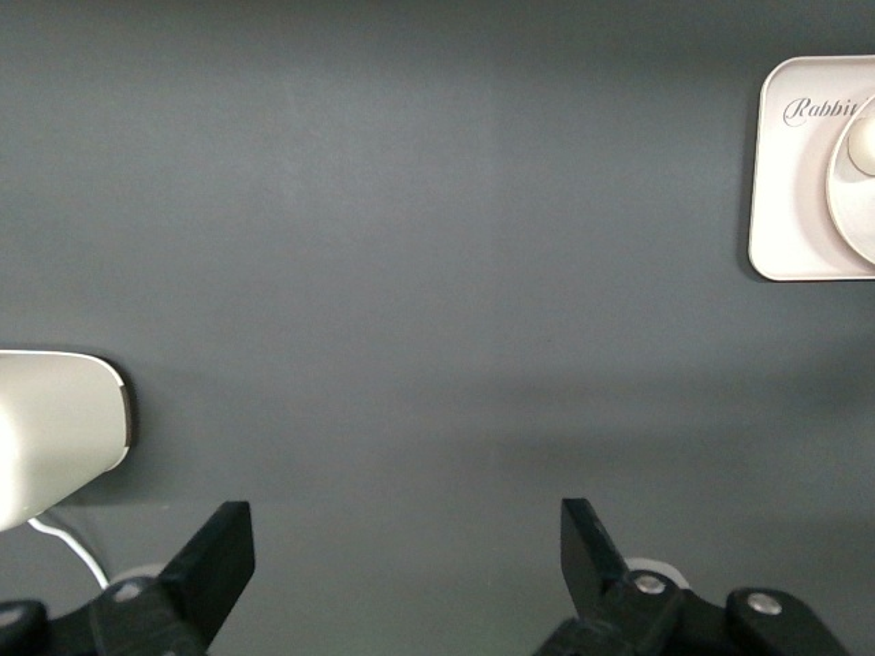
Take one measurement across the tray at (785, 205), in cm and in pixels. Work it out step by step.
True span ≈ 22.5 cm
Opposite edges: (811, 56), (811, 280)
Span in the image = 280 - 56 = 224 px
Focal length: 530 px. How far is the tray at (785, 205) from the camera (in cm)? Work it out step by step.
Distance = focal length · true span / span in the image = 530 · 22.5 / 224 = 53.2 cm
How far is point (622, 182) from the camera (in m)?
0.55
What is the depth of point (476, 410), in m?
0.59
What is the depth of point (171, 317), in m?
0.57
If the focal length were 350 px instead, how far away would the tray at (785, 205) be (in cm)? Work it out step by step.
Distance = focal length · true span / span in the image = 350 · 22.5 / 224 = 35.2 cm
